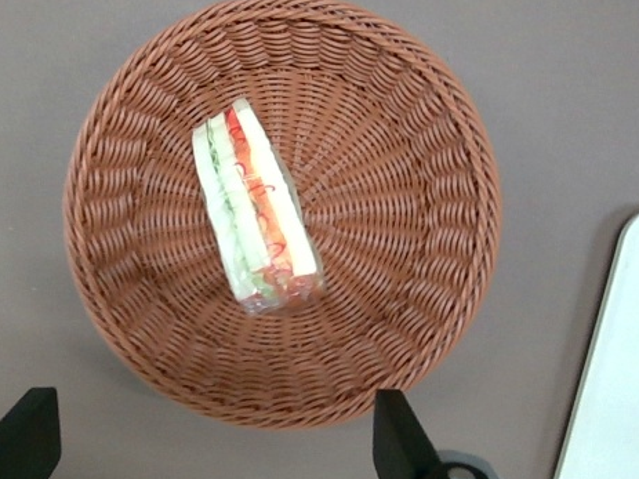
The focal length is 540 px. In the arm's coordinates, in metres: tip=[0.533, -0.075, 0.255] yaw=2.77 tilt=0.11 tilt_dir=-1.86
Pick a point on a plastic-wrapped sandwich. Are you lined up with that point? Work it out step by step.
Plastic-wrapped sandwich: at (271, 258)
Where the gripper would land: (238, 310)
Error right in the image: about 0.017 m
Error up in the image: about 0.027 m
Image right, in the arm's axes = (cos(yaw), sin(yaw)) = (cos(2.77), sin(2.77)) = (-0.932, 0.363)
Image up, in the arm's axes = (-sin(yaw), cos(yaw)) = (-0.363, -0.932)
Move = error right * image right + error up * image up = 0.017 * (-0.932, 0.363) + 0.027 * (-0.363, -0.932) = (-0.026, -0.019) m
Goal = tip + move = (0.533, -0.075) + (-0.026, -0.019) = (0.507, -0.094) m
Distance to move = sqrt((-0.026)^2 + (-0.019)^2) = 0.032 m
Lined up (within 0.02 m)? 0.032 >= 0.02, so no
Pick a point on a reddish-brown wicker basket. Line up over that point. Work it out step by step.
Reddish-brown wicker basket: at (377, 134)
Where the gripper would land: (238, 310)
Error right in the image: about 0.098 m
Error up in the image: about 0.105 m
Image right, in the arm's axes = (cos(yaw), sin(yaw)) = (cos(2.77), sin(2.77)) = (-0.932, 0.363)
Image up, in the arm's axes = (-sin(yaw), cos(yaw)) = (-0.363, -0.932)
Move = error right * image right + error up * image up = 0.098 * (-0.932, 0.363) + 0.105 * (-0.363, -0.932) = (-0.129, -0.062) m
Goal = tip + move = (0.533, -0.075) + (-0.129, -0.062) = (0.404, -0.137) m
Distance to move = sqrt((-0.129)^2 + (-0.062)^2) = 0.143 m
Already lined up (within 0.02 m)? 0.143 >= 0.02, so no
